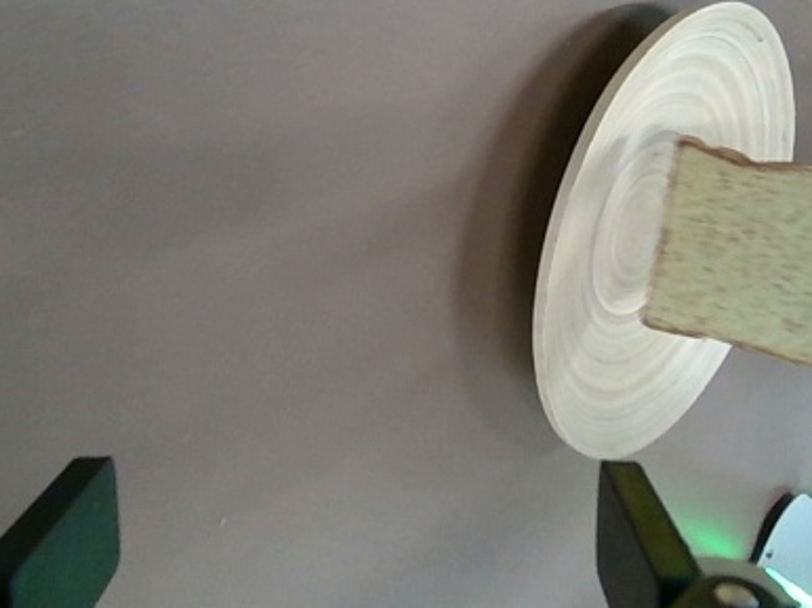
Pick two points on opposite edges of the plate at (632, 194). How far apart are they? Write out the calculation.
Actual size ≈ 29.4 cm
Edges: (582, 453), (732, 2)
Size in pixels = sqrt((732 - 582)^2 + (453 - 2)^2) = 475 px
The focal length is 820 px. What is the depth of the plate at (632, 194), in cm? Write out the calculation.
Distance from the camera = focal length * actual size / size in pixels = 820 * 29.4 / 475 = 50.8 cm
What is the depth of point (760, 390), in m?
0.824
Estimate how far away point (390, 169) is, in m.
0.387
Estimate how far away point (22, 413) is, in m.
0.291
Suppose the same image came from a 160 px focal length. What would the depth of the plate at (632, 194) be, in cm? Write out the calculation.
Distance from the camera = focal length * actual size / size in pixels = 160 * 29.4 / 475 = 9.9 cm
